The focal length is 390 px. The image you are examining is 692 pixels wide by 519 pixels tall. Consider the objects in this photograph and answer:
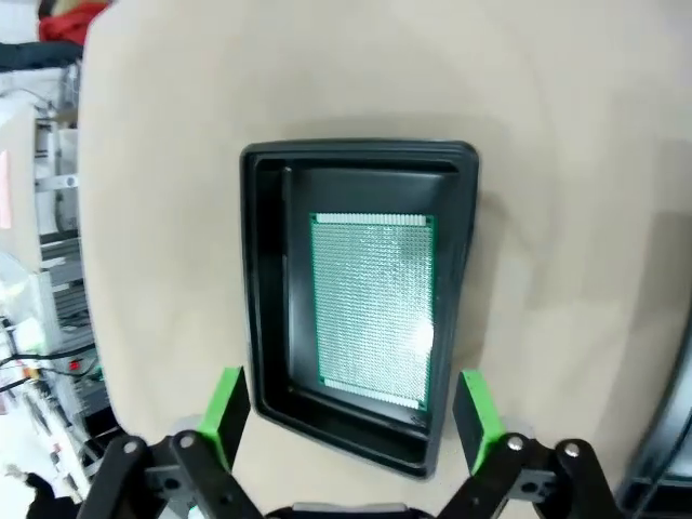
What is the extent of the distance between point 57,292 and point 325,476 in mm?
1919

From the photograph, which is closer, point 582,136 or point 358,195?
point 582,136

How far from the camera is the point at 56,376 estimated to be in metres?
1.16

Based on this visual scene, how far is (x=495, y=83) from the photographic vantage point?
170 mm

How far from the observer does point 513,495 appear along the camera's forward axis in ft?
0.29

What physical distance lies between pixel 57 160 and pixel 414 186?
1.99 m

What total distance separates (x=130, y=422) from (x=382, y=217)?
49.8 cm

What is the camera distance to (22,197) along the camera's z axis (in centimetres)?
102.7

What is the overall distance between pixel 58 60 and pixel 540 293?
2803mm

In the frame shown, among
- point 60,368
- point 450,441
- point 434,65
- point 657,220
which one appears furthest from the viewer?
point 60,368

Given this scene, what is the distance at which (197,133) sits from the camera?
11.05 inches

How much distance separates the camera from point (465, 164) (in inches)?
6.25

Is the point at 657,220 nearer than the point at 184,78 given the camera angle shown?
Yes

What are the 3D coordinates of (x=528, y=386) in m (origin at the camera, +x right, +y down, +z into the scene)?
(0.103, 0.066, 0.195)

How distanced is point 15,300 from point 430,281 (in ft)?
6.45

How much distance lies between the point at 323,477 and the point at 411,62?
31.0cm

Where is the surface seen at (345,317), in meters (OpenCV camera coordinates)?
(0.000, 0.030, 0.245)

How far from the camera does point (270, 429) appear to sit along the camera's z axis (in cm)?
31.0

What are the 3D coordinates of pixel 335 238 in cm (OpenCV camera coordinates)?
(-0.6, -1.9, 23.5)

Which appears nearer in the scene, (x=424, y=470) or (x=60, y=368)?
(x=424, y=470)

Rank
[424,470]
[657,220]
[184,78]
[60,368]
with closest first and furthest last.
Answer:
[657,220] < [424,470] < [184,78] < [60,368]

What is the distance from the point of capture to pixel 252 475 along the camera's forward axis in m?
0.34

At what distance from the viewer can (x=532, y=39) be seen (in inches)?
6.06
